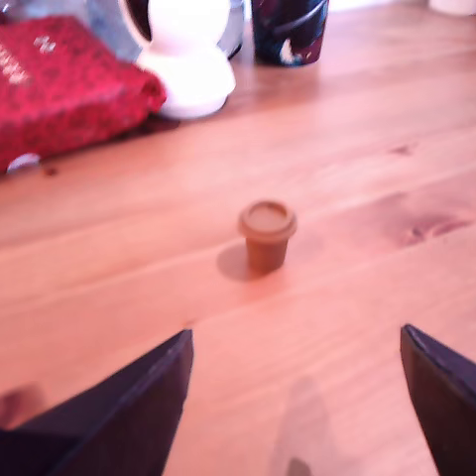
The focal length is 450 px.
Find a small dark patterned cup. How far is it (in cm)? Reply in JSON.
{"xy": [289, 30], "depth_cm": 42.5}
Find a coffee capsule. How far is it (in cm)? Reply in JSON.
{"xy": [266, 234], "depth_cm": 22.2}
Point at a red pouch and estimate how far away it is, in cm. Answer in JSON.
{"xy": [41, 88], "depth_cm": 29.6}
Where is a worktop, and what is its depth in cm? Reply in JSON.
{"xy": [422, 149], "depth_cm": 34.5}
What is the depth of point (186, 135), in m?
0.349
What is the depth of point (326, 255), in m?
0.256
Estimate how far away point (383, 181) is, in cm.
31.1
